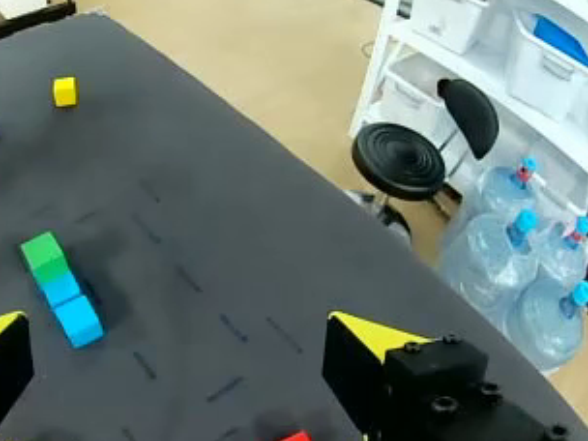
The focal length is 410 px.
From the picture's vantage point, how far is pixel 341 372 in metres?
0.11

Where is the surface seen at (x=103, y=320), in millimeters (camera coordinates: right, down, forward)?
(-166, 94, 332)

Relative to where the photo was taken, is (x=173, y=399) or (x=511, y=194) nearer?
(x=173, y=399)

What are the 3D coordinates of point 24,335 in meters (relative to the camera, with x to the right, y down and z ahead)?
(-0.072, 0.034, 0.092)

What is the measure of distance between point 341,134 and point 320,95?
299mm

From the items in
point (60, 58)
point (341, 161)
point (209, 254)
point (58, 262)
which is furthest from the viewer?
point (341, 161)

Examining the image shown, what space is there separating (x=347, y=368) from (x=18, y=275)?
362mm

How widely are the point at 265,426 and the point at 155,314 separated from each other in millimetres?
142

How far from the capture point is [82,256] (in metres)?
0.37

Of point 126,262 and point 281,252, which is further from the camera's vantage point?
point 281,252

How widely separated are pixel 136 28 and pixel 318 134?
1346 mm

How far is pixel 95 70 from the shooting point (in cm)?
57.4

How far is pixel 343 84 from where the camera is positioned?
6.844ft

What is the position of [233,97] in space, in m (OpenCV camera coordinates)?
(-0.274, -0.573, 1.835)

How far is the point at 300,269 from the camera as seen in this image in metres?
0.42

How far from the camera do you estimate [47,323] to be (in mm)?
313

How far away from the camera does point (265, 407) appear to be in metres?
0.32

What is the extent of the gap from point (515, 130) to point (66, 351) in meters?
1.63

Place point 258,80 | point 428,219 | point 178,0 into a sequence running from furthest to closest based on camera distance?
point 178,0 > point 258,80 > point 428,219

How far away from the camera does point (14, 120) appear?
1.527ft

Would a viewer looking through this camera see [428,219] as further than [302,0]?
No

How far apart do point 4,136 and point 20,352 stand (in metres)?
0.49

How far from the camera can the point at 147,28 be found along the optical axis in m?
2.16
